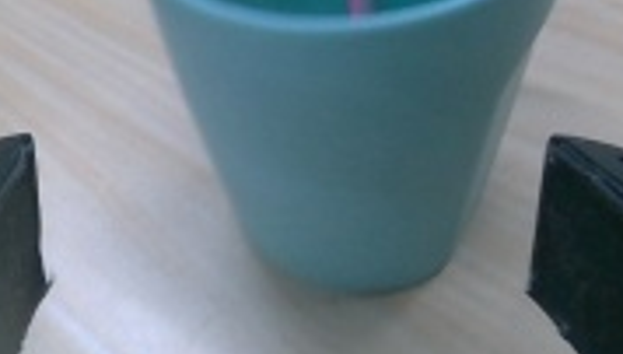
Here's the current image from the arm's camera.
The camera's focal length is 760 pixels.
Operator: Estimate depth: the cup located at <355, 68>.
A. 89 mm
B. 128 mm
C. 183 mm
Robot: B
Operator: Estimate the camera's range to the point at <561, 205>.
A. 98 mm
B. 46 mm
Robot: A
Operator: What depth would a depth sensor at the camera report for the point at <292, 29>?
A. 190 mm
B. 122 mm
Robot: B
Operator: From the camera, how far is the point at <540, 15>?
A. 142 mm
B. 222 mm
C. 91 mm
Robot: A
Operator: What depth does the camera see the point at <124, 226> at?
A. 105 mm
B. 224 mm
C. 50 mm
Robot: B
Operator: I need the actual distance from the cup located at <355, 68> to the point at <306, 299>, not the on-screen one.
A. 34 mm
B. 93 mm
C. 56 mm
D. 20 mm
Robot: B
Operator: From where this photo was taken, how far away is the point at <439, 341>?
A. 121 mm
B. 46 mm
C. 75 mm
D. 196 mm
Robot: D
